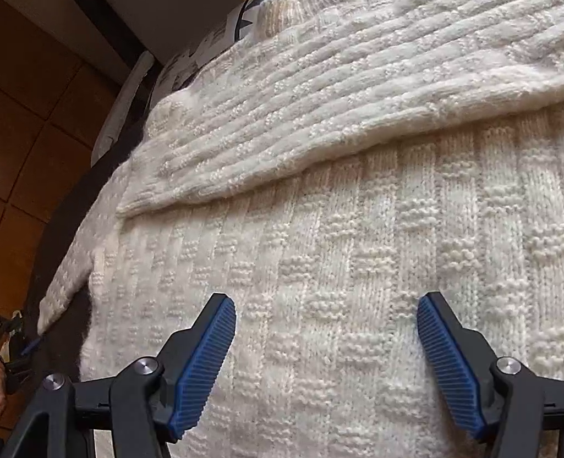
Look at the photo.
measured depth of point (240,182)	19.4cm
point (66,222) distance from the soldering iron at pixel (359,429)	soldering iron not visible
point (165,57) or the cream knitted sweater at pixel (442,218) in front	the cream knitted sweater at pixel (442,218)
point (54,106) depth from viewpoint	115.2cm
